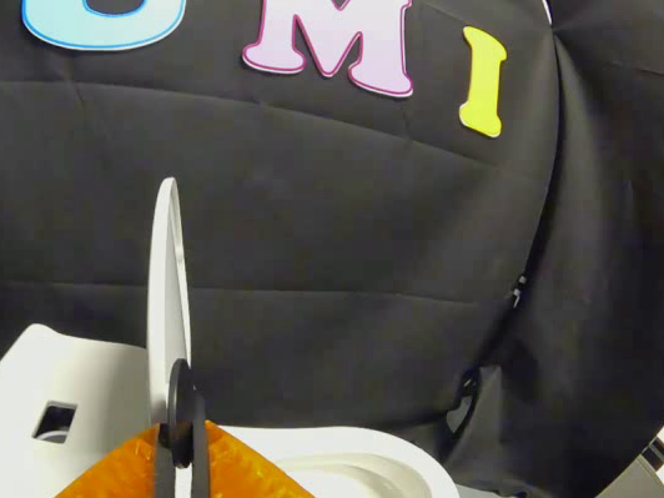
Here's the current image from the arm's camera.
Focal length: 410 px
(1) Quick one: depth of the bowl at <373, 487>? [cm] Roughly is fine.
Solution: 60 cm
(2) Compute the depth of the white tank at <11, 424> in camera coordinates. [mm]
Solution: 246 mm
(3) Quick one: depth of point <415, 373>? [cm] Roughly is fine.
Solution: 107 cm
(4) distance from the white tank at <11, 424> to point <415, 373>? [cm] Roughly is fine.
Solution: 99 cm
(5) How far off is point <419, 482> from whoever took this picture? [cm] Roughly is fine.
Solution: 56 cm
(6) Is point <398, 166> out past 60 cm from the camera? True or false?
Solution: true
